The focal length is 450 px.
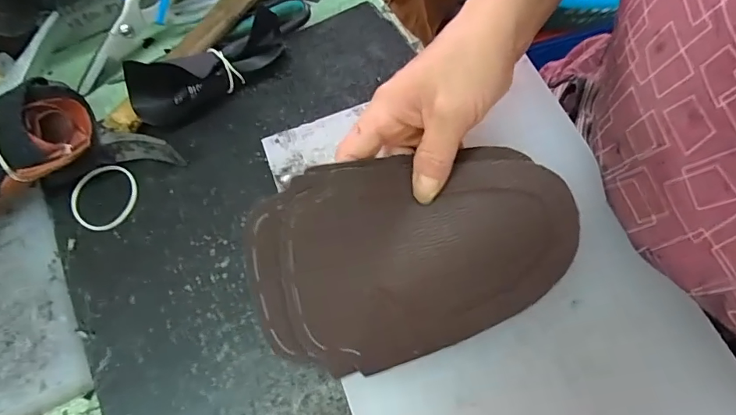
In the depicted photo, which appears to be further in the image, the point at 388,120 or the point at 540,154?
the point at 540,154

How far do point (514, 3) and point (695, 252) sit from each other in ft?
0.50

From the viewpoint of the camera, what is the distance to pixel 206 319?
0.960 feet

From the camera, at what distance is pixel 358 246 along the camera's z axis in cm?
25.0

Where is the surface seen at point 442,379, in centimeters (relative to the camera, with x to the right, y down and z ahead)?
(3.9, 9.1, 24.1)

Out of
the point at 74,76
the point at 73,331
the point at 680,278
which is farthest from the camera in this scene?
the point at 74,76

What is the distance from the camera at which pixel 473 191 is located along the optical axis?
26.2 cm

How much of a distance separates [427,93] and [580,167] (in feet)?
0.41

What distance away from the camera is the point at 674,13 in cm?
20.4

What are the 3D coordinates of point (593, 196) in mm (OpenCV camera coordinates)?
(142, -7, 285)

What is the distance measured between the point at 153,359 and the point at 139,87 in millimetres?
194

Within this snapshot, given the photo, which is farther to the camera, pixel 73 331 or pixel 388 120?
pixel 73 331

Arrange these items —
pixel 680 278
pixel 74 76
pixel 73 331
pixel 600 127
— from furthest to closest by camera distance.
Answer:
pixel 74 76 > pixel 73 331 > pixel 600 127 > pixel 680 278

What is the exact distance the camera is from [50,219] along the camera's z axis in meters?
0.33

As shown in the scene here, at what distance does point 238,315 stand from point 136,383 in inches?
2.81

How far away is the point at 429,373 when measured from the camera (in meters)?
0.24

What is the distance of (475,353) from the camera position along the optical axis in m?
0.25

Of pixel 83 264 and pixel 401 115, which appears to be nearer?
pixel 401 115

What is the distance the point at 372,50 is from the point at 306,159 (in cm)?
12.4

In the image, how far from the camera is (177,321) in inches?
11.56

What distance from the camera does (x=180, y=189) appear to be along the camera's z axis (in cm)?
33.2

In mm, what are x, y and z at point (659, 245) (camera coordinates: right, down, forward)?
(150, 20, 235)

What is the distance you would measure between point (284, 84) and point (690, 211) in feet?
0.94
